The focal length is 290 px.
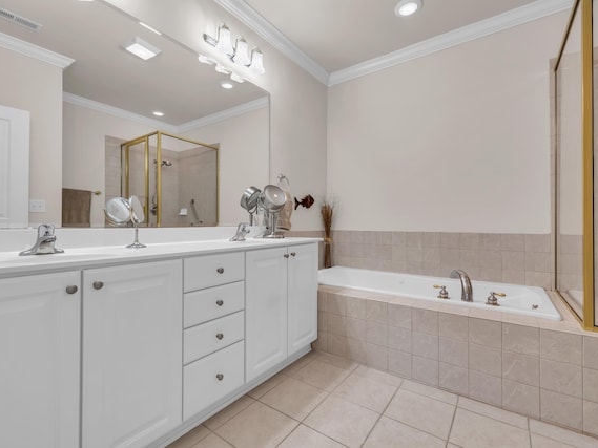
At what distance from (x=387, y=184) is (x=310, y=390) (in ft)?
6.11

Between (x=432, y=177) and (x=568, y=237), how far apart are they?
990 mm

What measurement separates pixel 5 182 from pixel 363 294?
6.35ft

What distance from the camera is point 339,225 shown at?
117 inches

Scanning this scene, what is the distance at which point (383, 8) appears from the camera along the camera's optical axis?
2.09 metres

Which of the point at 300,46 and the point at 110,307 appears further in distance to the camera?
the point at 300,46

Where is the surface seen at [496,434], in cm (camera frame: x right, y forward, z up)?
(88, 132, -94)

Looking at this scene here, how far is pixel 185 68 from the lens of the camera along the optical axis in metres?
1.76

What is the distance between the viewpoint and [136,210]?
4.59ft

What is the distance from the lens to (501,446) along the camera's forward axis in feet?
4.12

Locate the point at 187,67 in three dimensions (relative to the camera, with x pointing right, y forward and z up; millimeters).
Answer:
(-691, 1768, 966)

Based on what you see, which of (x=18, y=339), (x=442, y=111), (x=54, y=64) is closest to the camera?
(x=18, y=339)

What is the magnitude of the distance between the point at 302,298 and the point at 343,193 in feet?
4.59

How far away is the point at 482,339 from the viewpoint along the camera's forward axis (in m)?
1.55

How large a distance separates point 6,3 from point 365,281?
2763 millimetres

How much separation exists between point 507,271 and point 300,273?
158 cm

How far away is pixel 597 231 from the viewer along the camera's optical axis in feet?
4.73

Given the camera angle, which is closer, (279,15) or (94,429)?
(94,429)

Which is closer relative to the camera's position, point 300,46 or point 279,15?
point 279,15

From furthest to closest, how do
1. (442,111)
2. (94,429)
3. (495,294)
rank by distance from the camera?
(442,111) → (495,294) → (94,429)

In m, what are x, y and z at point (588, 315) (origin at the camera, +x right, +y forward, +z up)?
(1.35, 1.39, -0.43)

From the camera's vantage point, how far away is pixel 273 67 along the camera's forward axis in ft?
7.87

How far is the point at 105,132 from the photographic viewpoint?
140cm
